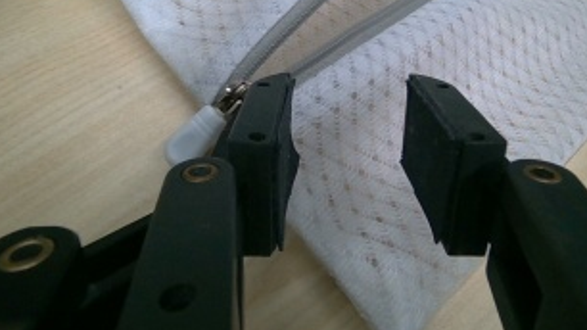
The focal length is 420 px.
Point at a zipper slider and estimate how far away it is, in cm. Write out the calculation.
Pixel: (194, 139)
Edges: (170, 163), (248, 85)
Size in the image = √((248 - 170)² + (163 - 85)²) = 110 px
True size ≈ 3.0 cm
Distance = focal length × true size / size in the image = 420 × 3.0 / 110 = 11.5 cm
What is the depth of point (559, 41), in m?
0.157
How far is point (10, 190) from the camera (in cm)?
10.9
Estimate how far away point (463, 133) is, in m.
0.078
